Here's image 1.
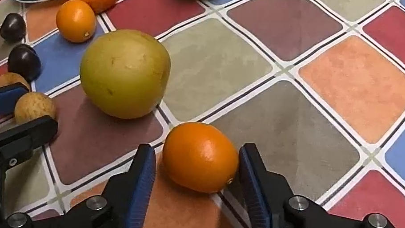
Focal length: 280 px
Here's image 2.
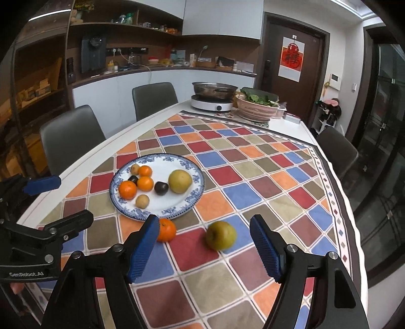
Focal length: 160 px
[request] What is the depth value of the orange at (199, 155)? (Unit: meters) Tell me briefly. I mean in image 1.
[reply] Maybe 0.109 meters.
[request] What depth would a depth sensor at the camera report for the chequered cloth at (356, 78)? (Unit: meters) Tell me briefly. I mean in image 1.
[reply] The depth is 0.155 meters.
